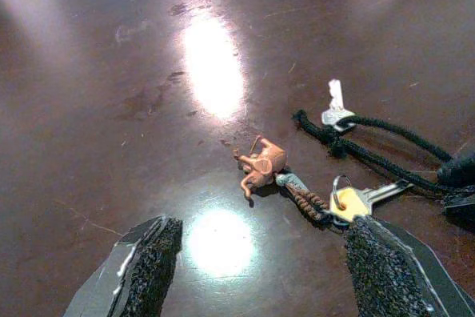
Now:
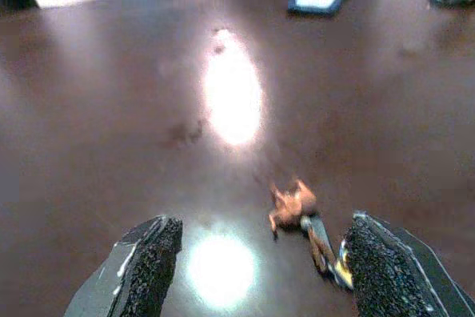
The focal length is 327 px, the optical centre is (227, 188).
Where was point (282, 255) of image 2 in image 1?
[255, 219]
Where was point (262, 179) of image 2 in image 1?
[229, 141]
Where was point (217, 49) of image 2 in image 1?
[175, 8]
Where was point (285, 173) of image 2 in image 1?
[253, 132]
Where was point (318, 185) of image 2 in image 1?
[288, 139]
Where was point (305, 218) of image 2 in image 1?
[278, 175]
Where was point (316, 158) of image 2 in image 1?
[285, 112]
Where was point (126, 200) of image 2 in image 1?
[88, 180]
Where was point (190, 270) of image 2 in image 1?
hidden
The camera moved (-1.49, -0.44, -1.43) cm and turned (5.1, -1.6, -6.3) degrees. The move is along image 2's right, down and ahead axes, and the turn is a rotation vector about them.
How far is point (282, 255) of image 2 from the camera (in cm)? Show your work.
Same point in image 1: (255, 219)
Lens distortion: small
Corrected for the turn = (255, 219) rotated by (-5.1, 1.6, 6.3) degrees = (259, 252)
Disparity in x = 259 - 282 = -23 px
Pixels from centre = 259 - 227 = 32 px
Depth = (focal length * move right - pixels from centre * move ahead) / disparity = (327 * (-1.49) - 32 * (-1.43)) / (-23) = (-487.23 - (-45.76)) / (-23) = -441.47 / (-23) = 19.2 cm
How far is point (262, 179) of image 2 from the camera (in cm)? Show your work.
Same point in image 1: (229, 141)
Lens distortion: small
Corrected for the turn = (229, 141) rotated by (-5.1, 1.6, 6.3) degrees = (242, 171)
Disparity in x = 242 - 262 = -20 px
Pixels from centre = 242 - 227 = 15 px
Depth = (focal length * move right - pixels from centre * move ahead) / disparity = (327 * (-1.49) - 15 * (-1.43)) / (-20) = (-487.23 - (-21.45)) / (-20) = -465.78 / (-20) = 23.3 cm
